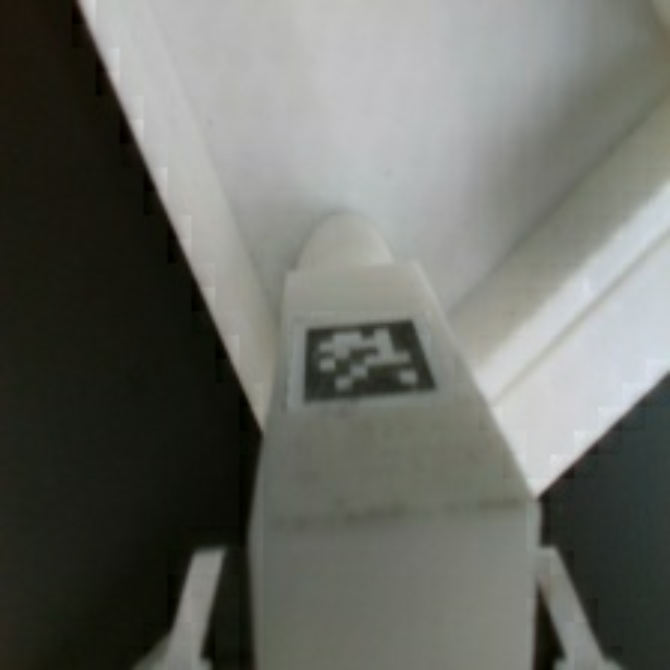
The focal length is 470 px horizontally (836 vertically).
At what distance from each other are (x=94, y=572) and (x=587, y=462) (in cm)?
16.9

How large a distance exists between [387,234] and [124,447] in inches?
3.62

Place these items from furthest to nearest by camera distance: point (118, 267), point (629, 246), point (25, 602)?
point (25, 602) > point (118, 267) > point (629, 246)

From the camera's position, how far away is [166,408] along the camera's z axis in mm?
150

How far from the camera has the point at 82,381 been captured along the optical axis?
0.482 feet

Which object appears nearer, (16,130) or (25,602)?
(16,130)

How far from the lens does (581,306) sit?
0.122m

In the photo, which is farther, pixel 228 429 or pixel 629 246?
pixel 228 429

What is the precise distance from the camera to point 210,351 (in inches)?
5.80

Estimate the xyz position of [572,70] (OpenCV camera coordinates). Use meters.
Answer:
(0.067, -0.042, 0.136)

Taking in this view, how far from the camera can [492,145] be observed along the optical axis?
0.456 feet

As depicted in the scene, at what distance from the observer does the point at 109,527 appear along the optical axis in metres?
0.158

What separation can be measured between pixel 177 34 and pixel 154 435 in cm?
7.0

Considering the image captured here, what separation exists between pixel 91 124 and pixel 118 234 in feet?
0.060

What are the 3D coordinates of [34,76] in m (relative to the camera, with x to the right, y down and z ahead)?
(-0.083, -0.039, 0.129)

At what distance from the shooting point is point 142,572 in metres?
0.162

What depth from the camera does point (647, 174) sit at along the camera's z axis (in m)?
0.124

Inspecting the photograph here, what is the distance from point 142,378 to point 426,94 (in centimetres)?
9.9

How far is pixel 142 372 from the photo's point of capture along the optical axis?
14.7 centimetres

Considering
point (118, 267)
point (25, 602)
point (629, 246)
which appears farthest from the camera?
point (25, 602)

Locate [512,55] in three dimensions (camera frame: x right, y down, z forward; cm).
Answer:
(4.9, -4.4, 13.4)

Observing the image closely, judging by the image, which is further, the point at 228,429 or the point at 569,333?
the point at 228,429
